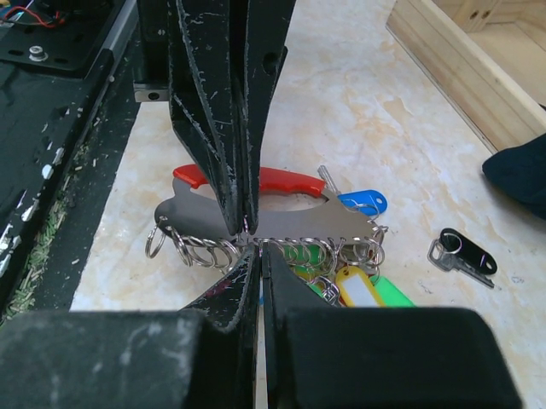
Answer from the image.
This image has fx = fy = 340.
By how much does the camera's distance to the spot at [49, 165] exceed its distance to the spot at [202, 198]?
0.041 m
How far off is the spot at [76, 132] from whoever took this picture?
0.261 m
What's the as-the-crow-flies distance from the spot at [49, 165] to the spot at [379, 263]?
0.242 m
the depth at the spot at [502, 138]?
0.317 m
